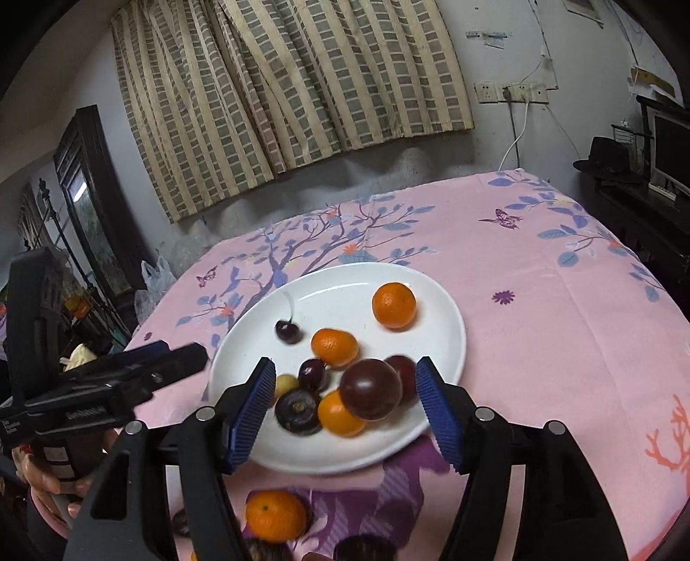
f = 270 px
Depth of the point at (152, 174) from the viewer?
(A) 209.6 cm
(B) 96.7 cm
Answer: (B)
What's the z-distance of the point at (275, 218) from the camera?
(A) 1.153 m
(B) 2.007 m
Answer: (A)
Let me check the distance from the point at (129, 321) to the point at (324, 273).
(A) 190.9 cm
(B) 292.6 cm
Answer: (A)
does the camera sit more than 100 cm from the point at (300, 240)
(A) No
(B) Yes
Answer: (A)
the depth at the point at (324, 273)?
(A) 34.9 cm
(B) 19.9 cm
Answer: (A)
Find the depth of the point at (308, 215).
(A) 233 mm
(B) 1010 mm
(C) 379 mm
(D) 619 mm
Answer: (D)
